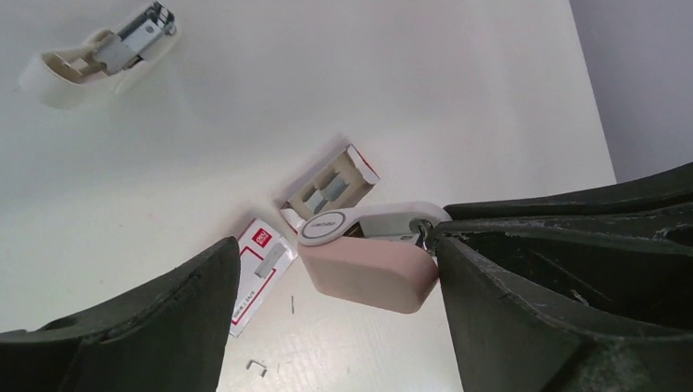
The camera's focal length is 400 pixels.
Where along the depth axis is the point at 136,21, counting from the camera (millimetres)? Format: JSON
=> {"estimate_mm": 231}
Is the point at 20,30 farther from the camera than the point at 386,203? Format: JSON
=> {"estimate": false}
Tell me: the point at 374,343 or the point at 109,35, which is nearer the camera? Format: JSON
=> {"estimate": "point at 109,35"}
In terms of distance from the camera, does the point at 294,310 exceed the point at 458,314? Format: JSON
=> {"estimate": true}
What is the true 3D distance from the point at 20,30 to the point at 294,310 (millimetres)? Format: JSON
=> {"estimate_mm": 232}
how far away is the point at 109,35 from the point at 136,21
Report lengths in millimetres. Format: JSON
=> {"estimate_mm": 17}
